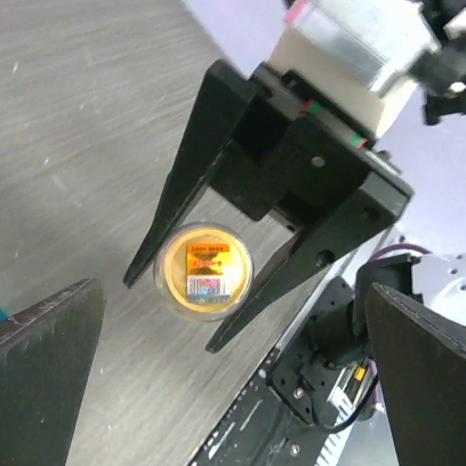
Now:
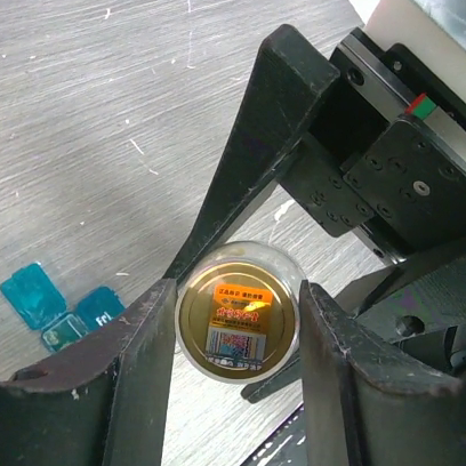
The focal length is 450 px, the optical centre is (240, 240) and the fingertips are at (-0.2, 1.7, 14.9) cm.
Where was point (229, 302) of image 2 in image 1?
[200, 256]
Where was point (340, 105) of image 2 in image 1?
[254, 114]
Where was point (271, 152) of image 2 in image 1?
[213, 148]
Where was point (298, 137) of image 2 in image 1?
[230, 138]
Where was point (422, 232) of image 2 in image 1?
[321, 192]
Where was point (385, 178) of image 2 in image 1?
[293, 160]
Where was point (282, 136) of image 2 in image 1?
[222, 135]
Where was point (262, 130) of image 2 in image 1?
[207, 132]
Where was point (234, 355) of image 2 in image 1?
[209, 294]
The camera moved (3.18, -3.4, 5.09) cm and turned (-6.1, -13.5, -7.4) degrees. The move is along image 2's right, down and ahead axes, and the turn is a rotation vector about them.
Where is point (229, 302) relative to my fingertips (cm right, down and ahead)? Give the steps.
Same point in image 1: (200, 256)
Lens distortion: small
Without the rotation = (200, 256) rotated by (6.1, 13.5, 7.4) degrees = (308, 209)
Shift in y = 209 - 302 = -93 px
Pixels from centre = 209 - 240 = -31 px
Depth = (focal length * move down - pixels from centre * move ahead) / shift = (450 * (-3.4) - (-31) * 5.09) / (-93) = (-1530 - (-157.79)) / (-93) = -1372.21 / (-93) = 14.8 cm
Right of the camera = (x - centre x) * depth / focal length = (229 - 240) * 14.8 / 450 = -0.4 cm
Down from the camera = (y - centre y) * depth / focal length = (302 - 240) * 14.8 / 450 = 2.0 cm
From the fingertips = (right, down, depth) - fingertips = (-0.4, 2.0, 14.8) - (-0.2, 1.7, 14.9) = (-0.2, 0.3, -0.1) cm
Between the fingers? yes
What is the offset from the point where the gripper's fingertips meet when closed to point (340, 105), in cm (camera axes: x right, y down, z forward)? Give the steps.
Same point in image 1: (254, 114)
Lens distortion: small
Without the rotation = (254, 114) rotated by (6.1, 13.5, 7.4) degrees = (386, 64)
Shift in x = 386 - 340 = 46 px
Pixels from centre = 386 - 240 = 146 px
Depth = (focal length * move right - pixels from centre * move ahead) / shift = (450 * 3.18 - 146 * 5.09) / 46 = (1431 - 743.14) / 46 = 687.86 / 46 = 15.0 cm
Right of the camera = (x - centre x) * depth / focal length = (340 - 240) * 15.0 / 450 = 3.3 cm
Down from the camera = (y - centre y) * depth / focal length = (105 - 240) * 15.0 / 450 = -4.5 cm
From the fingertips = (right, down, depth) - fingertips = (3.3, -4.5, 15.0) - (-0.2, 1.7, 14.9) = (3.5, -6.2, 0.1) cm
Between the fingers? no
